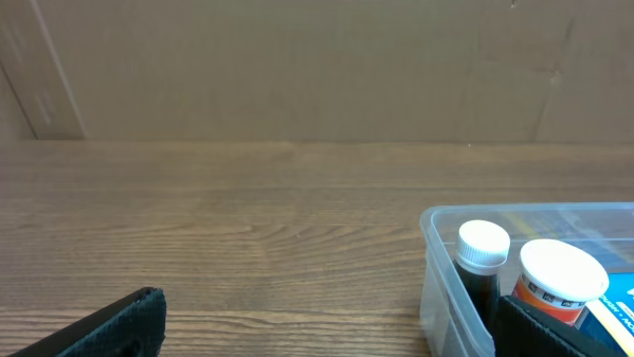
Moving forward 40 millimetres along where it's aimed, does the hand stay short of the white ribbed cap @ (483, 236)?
yes
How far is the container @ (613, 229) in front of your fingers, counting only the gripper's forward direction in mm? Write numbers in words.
one hundred fifty-six millimetres
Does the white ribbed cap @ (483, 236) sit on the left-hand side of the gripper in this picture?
no
